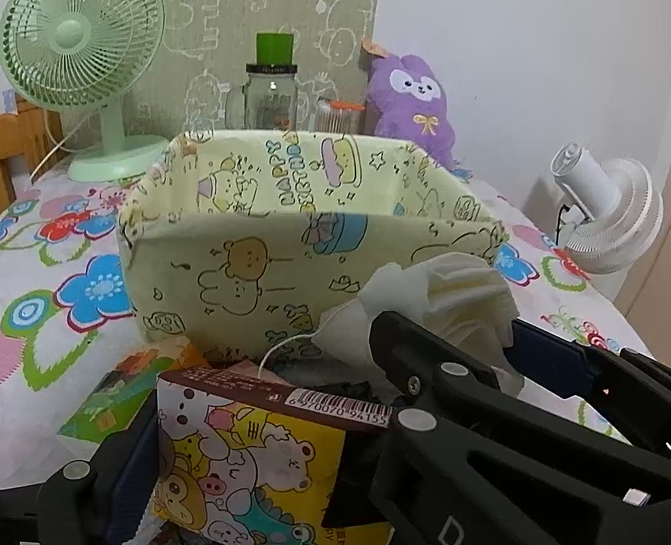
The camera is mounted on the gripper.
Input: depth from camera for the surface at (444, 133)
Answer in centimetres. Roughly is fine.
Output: 55 centimetres
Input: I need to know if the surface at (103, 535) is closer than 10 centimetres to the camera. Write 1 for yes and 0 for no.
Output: 1
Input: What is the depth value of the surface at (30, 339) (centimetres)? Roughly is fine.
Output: 20 centimetres
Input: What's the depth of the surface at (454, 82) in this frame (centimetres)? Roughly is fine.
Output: 64 centimetres
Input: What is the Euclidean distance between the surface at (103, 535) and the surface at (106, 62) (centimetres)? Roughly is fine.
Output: 45 centimetres
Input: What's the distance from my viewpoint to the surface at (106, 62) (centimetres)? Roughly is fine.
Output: 32 centimetres
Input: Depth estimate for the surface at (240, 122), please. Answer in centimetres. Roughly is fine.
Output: 60 centimetres
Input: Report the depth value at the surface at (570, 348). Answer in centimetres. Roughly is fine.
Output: 11 centimetres
